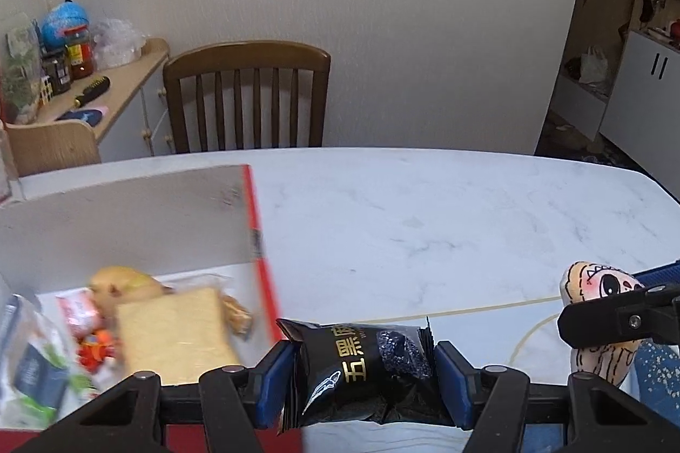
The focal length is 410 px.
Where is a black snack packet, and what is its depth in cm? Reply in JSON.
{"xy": [355, 371], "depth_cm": 13.1}
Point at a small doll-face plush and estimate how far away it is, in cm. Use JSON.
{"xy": [585, 281], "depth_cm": 15.5}
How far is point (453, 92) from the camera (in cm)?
123.5
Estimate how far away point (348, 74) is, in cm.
112.9
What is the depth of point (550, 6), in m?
1.06
